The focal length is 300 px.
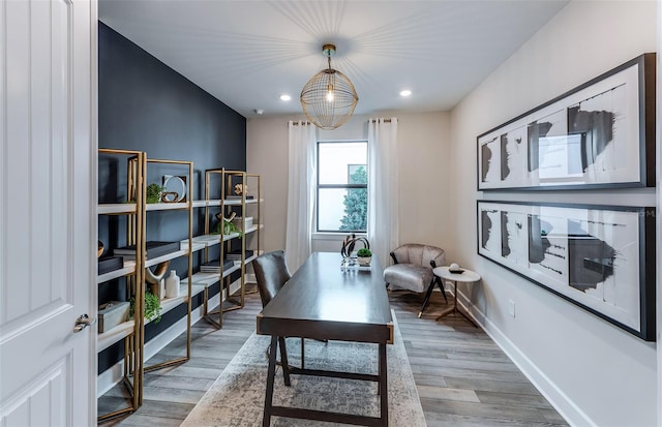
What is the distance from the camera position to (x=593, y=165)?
1656mm

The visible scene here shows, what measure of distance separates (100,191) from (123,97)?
30.0 inches

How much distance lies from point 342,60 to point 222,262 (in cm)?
236

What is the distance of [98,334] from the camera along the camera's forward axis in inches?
68.8

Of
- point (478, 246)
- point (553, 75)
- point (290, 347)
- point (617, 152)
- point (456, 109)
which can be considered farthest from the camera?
point (456, 109)

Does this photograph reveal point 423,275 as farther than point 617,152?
Yes

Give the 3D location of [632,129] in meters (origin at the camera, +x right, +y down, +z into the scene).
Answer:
(1.42, -0.39, 1.42)

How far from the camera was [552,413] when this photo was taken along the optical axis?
192cm

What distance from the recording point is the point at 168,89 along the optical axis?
285 centimetres

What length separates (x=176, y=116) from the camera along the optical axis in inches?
117

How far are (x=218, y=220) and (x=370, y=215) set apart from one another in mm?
2087

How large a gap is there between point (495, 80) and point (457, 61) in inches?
18.3

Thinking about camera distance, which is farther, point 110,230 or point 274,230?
point 274,230

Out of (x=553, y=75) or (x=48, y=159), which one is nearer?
(x=48, y=159)

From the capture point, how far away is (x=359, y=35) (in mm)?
2309

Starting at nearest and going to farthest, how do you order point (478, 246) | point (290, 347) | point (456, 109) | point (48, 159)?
point (48, 159) < point (290, 347) < point (478, 246) < point (456, 109)

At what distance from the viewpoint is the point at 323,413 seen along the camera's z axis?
161 cm

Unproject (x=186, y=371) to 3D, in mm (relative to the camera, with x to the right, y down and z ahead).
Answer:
(-1125, 1234, 2350)

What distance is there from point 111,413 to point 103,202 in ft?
4.49

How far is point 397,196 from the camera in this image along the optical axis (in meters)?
4.33

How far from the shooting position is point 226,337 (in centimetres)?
293

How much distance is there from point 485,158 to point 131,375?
361 centimetres

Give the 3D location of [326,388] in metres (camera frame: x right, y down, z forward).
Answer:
(-0.03, 1.25, 2.16)
